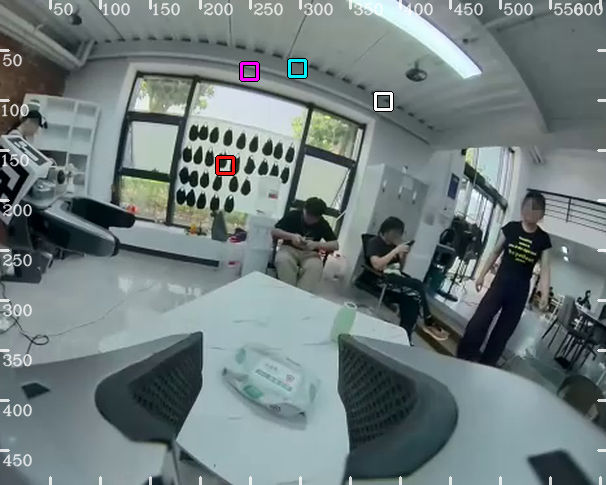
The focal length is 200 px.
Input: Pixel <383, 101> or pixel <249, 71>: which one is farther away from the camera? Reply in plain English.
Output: Out of pixel <383, 101> and pixel <249, 71>, the one further from the camera is pixel <383, 101>.
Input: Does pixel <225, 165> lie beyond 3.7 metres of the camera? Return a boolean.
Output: false
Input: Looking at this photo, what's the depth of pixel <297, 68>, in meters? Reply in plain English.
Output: Pixel <297, 68> lies at roughly 2.00 metres from the camera.
